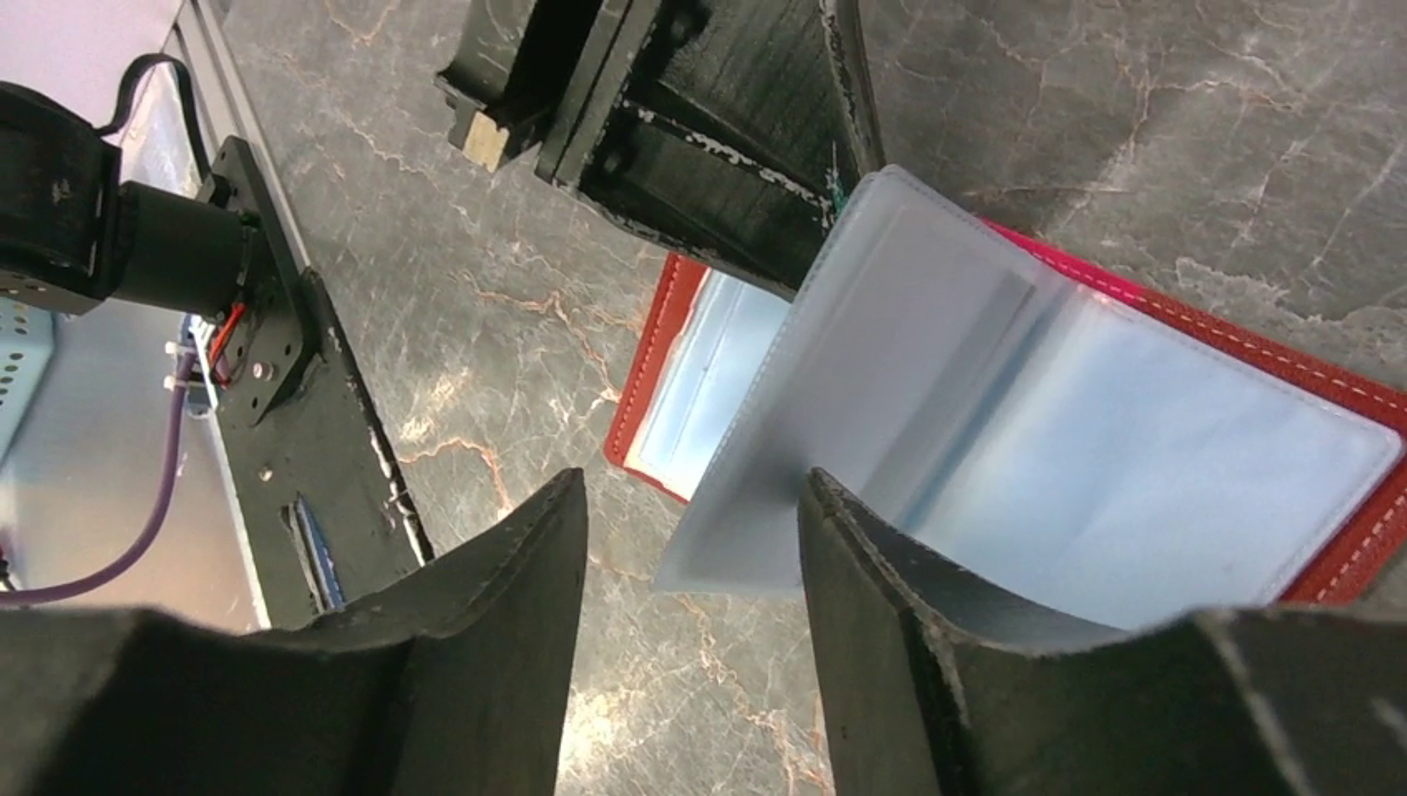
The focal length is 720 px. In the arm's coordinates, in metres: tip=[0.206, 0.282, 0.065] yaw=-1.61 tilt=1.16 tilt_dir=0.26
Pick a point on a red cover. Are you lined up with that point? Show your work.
Red cover: pixel (1364, 543)
Going straight down, the gripper lands at: (813, 493)
Gap right in the image ≈ 0.112 m
Gap up in the image ≈ -0.013 m
Image right, in the arm's axes = (cos(yaw), sin(yaw)) = (cos(-1.61), sin(-1.61)) = (-0.039, -0.999)
Image up, in the arm's axes = (-sin(yaw), cos(yaw)) = (0.999, -0.039)
Move = gap right × image right + gap up × image up = 0.112 × (-0.039, -0.999) + (-0.013) × (0.999, -0.039) = (-0.017, -0.111) m
New position = tip + move = (0.206, 0.282) + (-0.017, -0.111) = (0.189, 0.171) m
Distance to move = √((-0.017)² + (-0.111)²) = 0.112 m
Lined up (within 0.02 m)? 0.112 ≥ 0.02, so no
